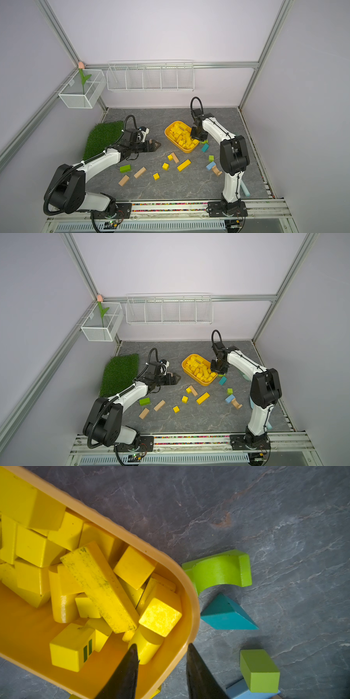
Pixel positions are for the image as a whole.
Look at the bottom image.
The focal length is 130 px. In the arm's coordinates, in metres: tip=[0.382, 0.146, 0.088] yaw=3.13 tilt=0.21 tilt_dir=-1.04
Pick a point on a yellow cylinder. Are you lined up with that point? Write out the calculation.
Yellow cylinder: at (146, 648)
Going straight down, the gripper lands at: (165, 624)
Offset right in the picture ~ -0.018 m
Offset up in the picture ~ -0.025 m
Picture right, in the arm's axes = (cos(yaw), sin(yaw)) = (cos(3.13), sin(3.13)) = (-1.000, 0.012)
Picture up, in the arm's axes = (-sin(yaw), cos(yaw)) = (-0.012, -1.000)
Move = offset right * picture right + offset up * picture up = -0.018 * (-1.000, 0.012) + (-0.025) * (-0.012, -1.000) = (0.018, 0.025) m
Goal = tip + move = (0.382, 0.146) + (0.018, 0.025) = (0.400, 0.171) m
Length of the move = sqrt(0.018**2 + 0.025**2) = 0.031 m
Lined up (within 0.02 m)? 0.031 >= 0.02, so no
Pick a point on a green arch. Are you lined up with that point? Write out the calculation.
Green arch: at (221, 570)
Going straight down, the gripper lands at: (165, 624)
Offset right in the picture ~ 0.053 m
Offset up in the picture ~ 0.044 m
Picture right, in the arm's axes = (cos(yaw), sin(yaw)) = (cos(3.13), sin(3.13)) = (-1.000, 0.012)
Picture up, in the arm's axes = (-sin(yaw), cos(yaw)) = (-0.012, -1.000)
Move = offset right * picture right + offset up * picture up = 0.053 * (-1.000, 0.012) + 0.044 * (-0.012, -1.000) = (-0.054, -0.043) m
Goal = tip + move = (0.382, 0.146) + (-0.054, -0.043) = (0.328, 0.103) m
Length of the move = sqrt((-0.054)**2 + (-0.043)**2) = 0.069 m
Lined up (within 0.02 m)? 0.069 >= 0.02, so no
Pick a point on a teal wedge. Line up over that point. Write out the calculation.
Teal wedge: at (227, 615)
Going straight down, the gripper lands at: (165, 624)
Offset right in the picture ~ 0.059 m
Offset up in the picture ~ 0.006 m
Picture right, in the arm's axes = (cos(yaw), sin(yaw)) = (cos(3.13), sin(3.13)) = (-1.000, 0.012)
Picture up, in the arm's axes = (-sin(yaw), cos(yaw)) = (-0.012, -1.000)
Move = offset right * picture right + offset up * picture up = 0.059 * (-1.000, 0.012) + 0.006 * (-0.012, -1.000) = (-0.059, -0.005) m
Goal = tip + move = (0.382, 0.146) + (-0.059, -0.005) = (0.323, 0.141) m
Length of the move = sqrt((-0.059)**2 + (-0.005)**2) = 0.059 m
Lined up to begin with (within 0.02 m)? 0.059 >= 0.02, so no
